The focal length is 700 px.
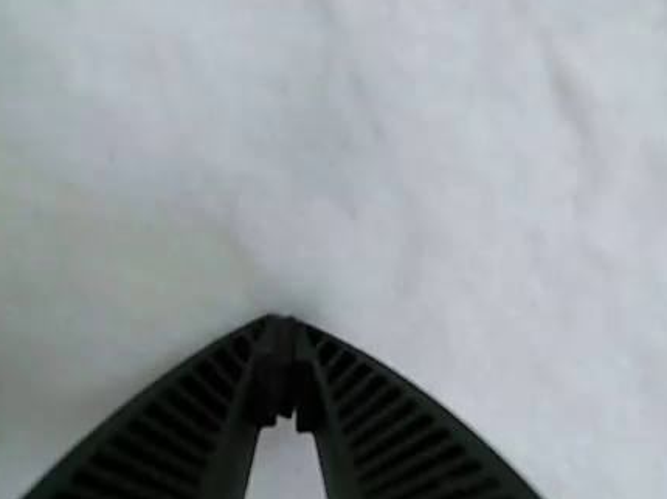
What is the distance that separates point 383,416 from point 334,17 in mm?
61

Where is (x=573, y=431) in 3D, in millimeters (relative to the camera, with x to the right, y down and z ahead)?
(43, 32, 127)

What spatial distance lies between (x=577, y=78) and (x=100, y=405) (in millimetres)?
100

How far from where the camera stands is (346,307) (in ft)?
0.40

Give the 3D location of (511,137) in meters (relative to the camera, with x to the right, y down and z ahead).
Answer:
(0.029, -0.018, 0.114)

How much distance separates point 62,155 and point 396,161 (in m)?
0.06

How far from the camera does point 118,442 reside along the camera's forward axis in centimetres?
9.5

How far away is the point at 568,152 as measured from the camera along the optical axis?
0.11 metres

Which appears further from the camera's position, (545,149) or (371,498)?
(545,149)

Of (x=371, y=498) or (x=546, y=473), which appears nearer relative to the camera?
(x=371, y=498)

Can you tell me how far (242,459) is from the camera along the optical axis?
0.341 ft

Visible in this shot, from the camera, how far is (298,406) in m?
0.12

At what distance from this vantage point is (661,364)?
12.3cm

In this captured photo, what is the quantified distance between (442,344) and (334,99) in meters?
0.05

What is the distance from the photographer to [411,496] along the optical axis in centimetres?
8.7

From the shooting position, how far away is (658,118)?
0.11 meters

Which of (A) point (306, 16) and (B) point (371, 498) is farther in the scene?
(A) point (306, 16)

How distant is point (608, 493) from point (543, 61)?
7.8 cm

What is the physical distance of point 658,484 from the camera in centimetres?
12.8

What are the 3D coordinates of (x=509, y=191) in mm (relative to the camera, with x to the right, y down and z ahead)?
(29, -10, 116)

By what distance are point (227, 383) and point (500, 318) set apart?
0.05 m
